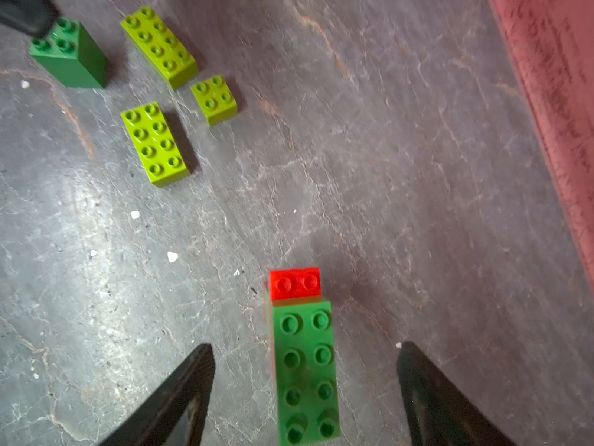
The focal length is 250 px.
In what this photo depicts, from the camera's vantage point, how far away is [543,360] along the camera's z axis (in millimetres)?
294

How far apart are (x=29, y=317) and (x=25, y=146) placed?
0.441 feet

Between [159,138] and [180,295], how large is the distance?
132mm

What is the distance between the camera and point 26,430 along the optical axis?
0.662ft

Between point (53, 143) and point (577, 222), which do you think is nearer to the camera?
point (53, 143)

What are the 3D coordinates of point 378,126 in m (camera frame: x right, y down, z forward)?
(0.094, -0.105, 0.287)

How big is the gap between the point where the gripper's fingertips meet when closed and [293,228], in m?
0.17

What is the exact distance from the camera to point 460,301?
282 mm

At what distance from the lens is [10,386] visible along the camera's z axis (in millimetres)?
203

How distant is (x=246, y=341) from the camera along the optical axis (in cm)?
23.7

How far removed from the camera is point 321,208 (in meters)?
0.26

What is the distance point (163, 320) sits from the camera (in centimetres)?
22.6

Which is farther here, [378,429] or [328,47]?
[328,47]

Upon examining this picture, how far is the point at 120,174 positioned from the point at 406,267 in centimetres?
29.9

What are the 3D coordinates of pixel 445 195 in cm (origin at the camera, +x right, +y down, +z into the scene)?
(17.7, -3.1, 29.4)

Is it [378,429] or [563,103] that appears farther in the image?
[563,103]

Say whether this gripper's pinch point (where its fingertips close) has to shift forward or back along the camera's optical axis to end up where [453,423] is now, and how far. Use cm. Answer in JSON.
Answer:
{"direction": "back", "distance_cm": 3.2}

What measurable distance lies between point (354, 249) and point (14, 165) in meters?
0.31

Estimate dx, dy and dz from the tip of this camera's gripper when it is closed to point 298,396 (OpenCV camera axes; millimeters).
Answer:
(-2, 32, 31)

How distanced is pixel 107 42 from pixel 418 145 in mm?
341

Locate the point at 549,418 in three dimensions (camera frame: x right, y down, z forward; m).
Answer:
(0.292, 0.210, 0.287)

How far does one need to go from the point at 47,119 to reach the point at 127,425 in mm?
277

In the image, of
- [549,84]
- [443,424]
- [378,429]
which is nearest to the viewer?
[443,424]

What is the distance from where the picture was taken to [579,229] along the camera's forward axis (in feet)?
1.08

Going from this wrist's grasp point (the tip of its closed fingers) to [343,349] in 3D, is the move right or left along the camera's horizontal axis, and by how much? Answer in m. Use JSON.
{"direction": "right", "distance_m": 0.044}

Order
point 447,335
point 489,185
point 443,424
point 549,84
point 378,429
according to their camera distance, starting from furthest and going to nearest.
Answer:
point 549,84
point 489,185
point 447,335
point 378,429
point 443,424

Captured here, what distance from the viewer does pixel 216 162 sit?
0.25 meters
